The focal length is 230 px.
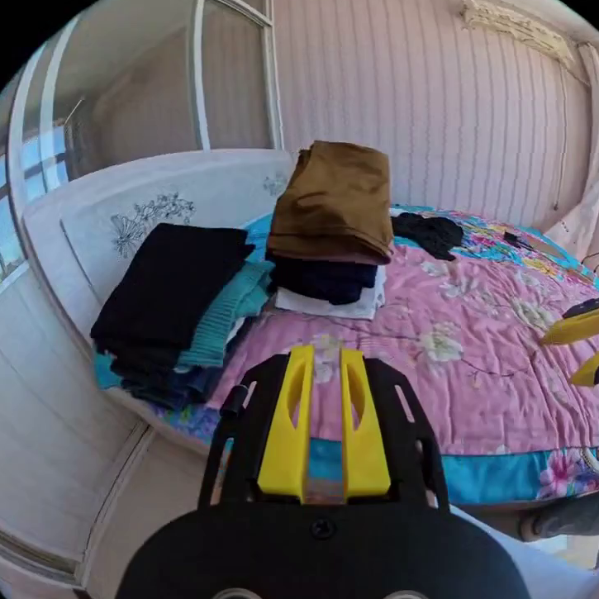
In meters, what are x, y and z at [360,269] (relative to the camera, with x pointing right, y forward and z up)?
(0.133, 0.506, 0.069)

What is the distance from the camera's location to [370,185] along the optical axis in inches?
19.93

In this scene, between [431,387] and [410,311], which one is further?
[410,311]

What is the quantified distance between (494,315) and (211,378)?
0.75 metres

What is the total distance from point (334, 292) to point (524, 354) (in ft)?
1.62

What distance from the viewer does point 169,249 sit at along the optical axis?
493 mm

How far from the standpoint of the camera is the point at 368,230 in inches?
17.01

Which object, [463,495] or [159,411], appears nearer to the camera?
[463,495]

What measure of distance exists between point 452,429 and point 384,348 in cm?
21.3

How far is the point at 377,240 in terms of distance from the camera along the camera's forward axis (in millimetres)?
431

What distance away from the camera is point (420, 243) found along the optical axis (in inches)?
38.35

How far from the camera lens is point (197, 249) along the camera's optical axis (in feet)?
1.64

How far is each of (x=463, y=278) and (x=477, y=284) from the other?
5.4cm

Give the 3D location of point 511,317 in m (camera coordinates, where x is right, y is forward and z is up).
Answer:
(0.622, 0.504, -0.022)

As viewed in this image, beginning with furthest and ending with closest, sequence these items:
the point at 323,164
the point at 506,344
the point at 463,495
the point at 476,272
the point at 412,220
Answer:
1. the point at 412,220
2. the point at 476,272
3. the point at 323,164
4. the point at 506,344
5. the point at 463,495

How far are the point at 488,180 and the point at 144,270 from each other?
95.93 inches

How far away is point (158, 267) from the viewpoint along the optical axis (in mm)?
458

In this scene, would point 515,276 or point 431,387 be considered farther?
point 515,276

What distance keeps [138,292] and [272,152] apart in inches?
59.91

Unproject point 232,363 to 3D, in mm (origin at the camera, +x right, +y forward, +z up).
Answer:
(-146, 476, -130)

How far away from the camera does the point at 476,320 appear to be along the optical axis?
0.50 metres

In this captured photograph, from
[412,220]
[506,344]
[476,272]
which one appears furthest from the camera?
[412,220]

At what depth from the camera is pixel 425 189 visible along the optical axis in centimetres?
178.4
